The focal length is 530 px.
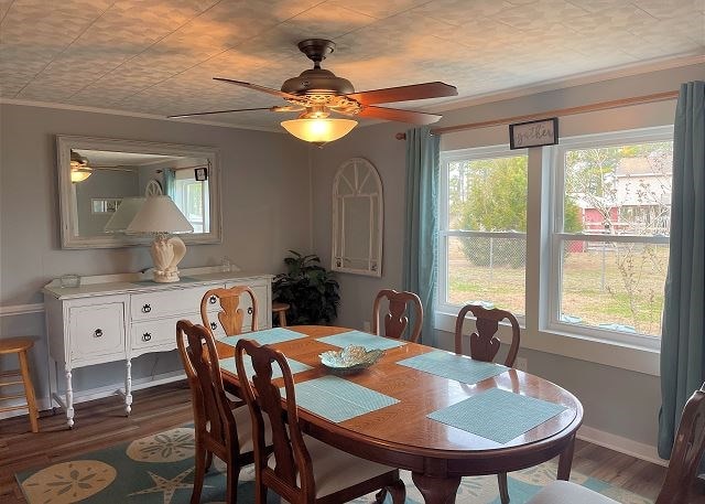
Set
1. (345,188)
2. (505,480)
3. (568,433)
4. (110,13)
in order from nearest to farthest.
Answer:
1. (568,433)
2. (110,13)
3. (505,480)
4. (345,188)

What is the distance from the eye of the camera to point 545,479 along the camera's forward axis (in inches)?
112

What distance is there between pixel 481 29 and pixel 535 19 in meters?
0.22

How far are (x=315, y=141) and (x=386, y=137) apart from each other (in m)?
2.15

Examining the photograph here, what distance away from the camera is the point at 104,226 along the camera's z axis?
4.06 m

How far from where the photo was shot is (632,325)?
127 inches

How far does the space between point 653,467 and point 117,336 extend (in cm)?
344

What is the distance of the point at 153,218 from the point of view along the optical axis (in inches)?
158

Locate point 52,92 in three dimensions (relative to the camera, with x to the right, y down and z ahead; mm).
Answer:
(-1937, -1031, 3428)

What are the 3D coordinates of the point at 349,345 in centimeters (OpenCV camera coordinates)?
(-1, 49, 276)

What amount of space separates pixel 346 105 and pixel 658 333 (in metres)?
2.26

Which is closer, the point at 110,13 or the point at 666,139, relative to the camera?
the point at 110,13

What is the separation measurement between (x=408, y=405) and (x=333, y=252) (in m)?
3.15

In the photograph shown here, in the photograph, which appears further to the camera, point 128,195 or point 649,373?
point 128,195

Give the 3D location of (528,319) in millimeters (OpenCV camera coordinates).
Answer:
(1184, 453, 3580)

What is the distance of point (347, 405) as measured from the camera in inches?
76.8

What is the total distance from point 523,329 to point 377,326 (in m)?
1.10

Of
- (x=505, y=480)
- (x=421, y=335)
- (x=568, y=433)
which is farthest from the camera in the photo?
(x=421, y=335)

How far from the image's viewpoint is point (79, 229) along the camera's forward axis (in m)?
3.96

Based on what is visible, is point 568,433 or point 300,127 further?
point 300,127

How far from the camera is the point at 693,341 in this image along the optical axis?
8.86 ft

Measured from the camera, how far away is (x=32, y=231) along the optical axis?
3787 millimetres

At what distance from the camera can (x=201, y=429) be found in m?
2.50
